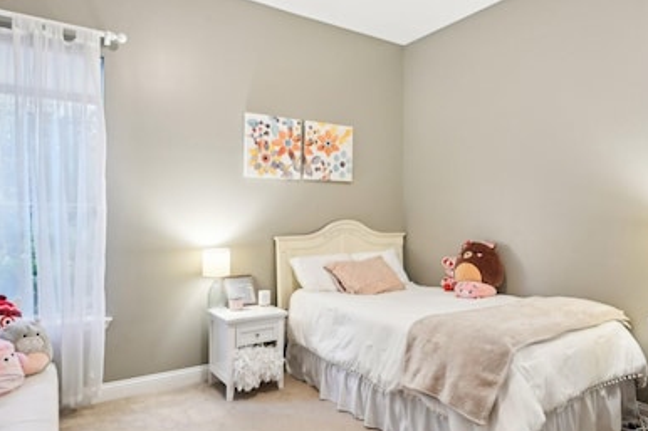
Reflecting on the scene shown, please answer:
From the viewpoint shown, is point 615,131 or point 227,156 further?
point 227,156

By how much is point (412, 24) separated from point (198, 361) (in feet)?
11.0

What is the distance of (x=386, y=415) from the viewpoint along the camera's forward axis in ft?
8.17

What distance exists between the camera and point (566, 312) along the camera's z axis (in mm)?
2501

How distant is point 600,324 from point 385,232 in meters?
2.12

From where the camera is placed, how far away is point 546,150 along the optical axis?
3.26 meters

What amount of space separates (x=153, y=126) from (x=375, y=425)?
244 cm

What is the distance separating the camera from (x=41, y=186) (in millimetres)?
2612

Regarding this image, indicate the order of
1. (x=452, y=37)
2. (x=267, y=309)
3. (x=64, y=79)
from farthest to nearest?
(x=452, y=37)
(x=267, y=309)
(x=64, y=79)

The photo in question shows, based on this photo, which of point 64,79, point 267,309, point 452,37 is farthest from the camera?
point 452,37

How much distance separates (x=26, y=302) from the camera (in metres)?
2.59

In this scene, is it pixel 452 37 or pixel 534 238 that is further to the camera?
pixel 452 37

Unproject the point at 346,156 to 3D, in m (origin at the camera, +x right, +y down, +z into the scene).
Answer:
(0.20, -0.53, 4.07)

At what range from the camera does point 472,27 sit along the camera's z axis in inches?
149

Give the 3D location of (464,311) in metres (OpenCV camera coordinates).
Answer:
(0.81, 0.56, 2.59)

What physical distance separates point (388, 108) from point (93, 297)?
121 inches

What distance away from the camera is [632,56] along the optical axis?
9.24 feet

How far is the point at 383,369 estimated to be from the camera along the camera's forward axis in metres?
2.48

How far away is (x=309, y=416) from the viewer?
2748 millimetres

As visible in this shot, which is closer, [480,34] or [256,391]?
[256,391]

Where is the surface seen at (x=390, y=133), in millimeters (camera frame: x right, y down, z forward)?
(650, -808, 4406)

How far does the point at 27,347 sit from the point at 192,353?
1213 millimetres

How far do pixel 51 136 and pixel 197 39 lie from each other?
4.13ft
